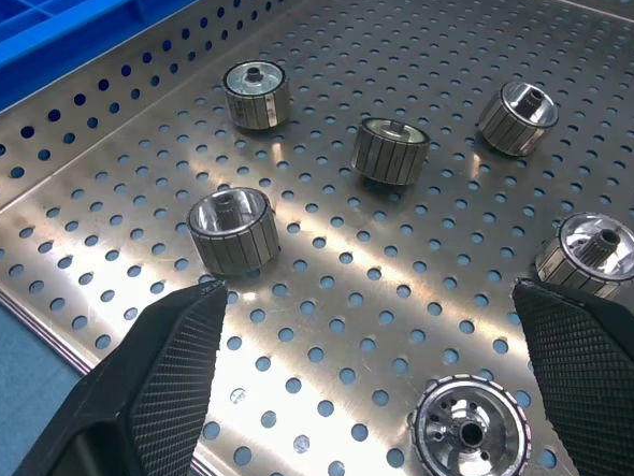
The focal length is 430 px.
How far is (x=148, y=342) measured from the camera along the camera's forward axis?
0.223 feet

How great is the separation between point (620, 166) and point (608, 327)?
23.7cm

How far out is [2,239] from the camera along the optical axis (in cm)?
21.5

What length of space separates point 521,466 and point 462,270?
3.74 inches

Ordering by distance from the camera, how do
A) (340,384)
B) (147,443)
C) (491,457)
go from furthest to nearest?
(340,384)
(491,457)
(147,443)

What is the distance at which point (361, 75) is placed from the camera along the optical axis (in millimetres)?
298

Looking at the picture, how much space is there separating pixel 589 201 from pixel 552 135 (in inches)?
2.10

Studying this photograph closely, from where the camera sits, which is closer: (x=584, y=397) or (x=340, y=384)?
(x=584, y=397)

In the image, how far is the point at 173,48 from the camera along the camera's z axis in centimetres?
26.9

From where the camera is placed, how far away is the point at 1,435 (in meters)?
0.170

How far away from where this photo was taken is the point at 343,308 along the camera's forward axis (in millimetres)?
196

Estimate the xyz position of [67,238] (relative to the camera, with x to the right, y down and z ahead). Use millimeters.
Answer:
(-127, 0, 217)

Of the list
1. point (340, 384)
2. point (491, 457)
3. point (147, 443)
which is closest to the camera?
point (147, 443)

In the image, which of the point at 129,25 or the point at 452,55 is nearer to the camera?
the point at 129,25

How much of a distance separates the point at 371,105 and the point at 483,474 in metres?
0.220

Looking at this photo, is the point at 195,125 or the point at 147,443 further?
the point at 195,125

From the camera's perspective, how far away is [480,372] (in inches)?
7.11

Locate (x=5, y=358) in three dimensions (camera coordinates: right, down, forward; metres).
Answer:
(-0.139, 0.054, 0.188)

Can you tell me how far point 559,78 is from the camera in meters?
0.301

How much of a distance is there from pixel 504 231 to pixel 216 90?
202 mm

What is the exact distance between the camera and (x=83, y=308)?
7.68 inches

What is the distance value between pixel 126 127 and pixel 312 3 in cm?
19.1

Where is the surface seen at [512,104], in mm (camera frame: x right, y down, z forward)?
(111, -76, 241)
